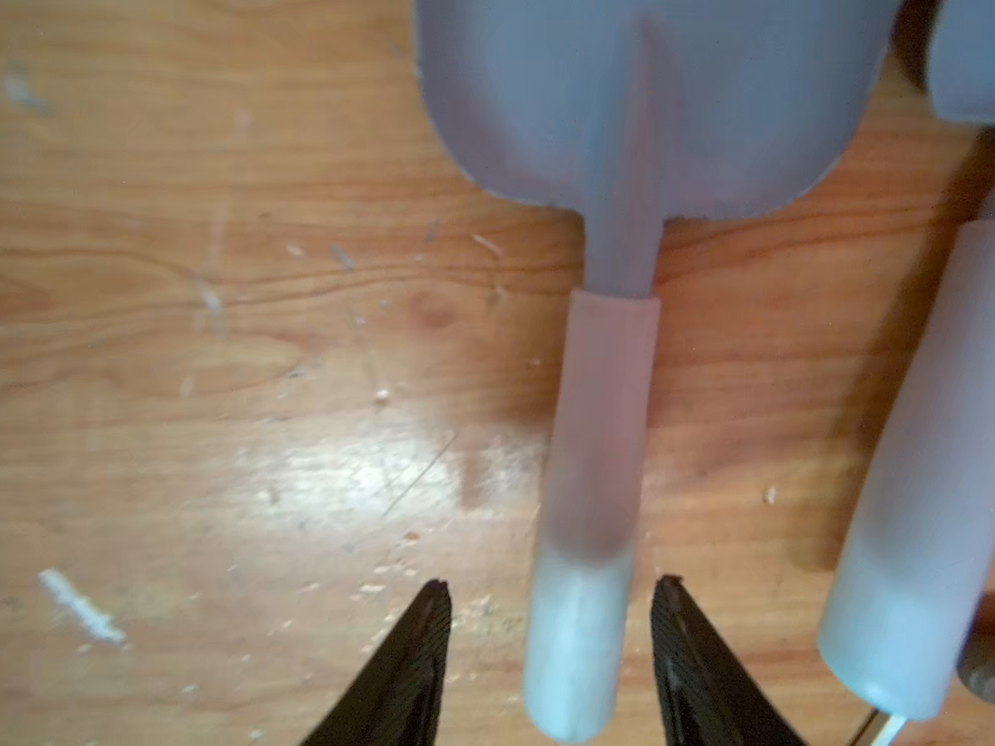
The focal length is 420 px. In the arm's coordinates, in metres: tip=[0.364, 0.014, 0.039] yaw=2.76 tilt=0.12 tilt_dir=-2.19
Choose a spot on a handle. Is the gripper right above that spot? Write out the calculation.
Handle: at (940, 483)
Spot straight below the gripper: (555, 602)
Error right in the image ≈ 0.082 m
Error up in the image ≈ 0.027 m
Image right, in the arm's axes = (cos(yaw), sin(yaw)) = (cos(2.76), sin(2.76)) = (-0.928, 0.372)
Image up, in the arm's axes = (-sin(yaw), cos(yaw)) = (-0.372, -0.928)
Move = error right × image right + error up × image up = 0.082 × (-0.928, 0.372) + 0.027 × (-0.372, -0.928) = (-0.086, 0.005) m
Target = tip + move = (0.364, 0.014) + (-0.086, 0.005) = (0.278, 0.019) m
Distance to move = √((-0.086)² + 0.005²) = 0.086 m
Lined up (within 0.02 m)? 0.086 ≥ 0.02, so no
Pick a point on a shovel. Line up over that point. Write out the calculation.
Shovel: at (634, 112)
Spot straight below the gripper: (555, 602)
Error right in the image ≈ 0.014 m
Error up in the image ≈ 0.095 m
Image right, in the arm's axes = (cos(yaw), sin(yaw)) = (cos(2.76), sin(2.76)) = (-0.928, 0.372)
Image up, in the arm's axes = (-sin(yaw), cos(yaw)) = (-0.372, -0.928)
Move = error right × image right + error up × image up = 0.014 × (-0.928, 0.372) + 0.095 × (-0.372, -0.928) = (-0.048, -0.083) m
Target = tip + move = (0.364, 0.014) + (-0.048, -0.083) = (0.316, -0.069) m
Distance to move = √((-0.048)² + (-0.083)²) = 0.096 m
Lined up before moving (within 0.02 m)? 0.096 ≥ 0.02, so no
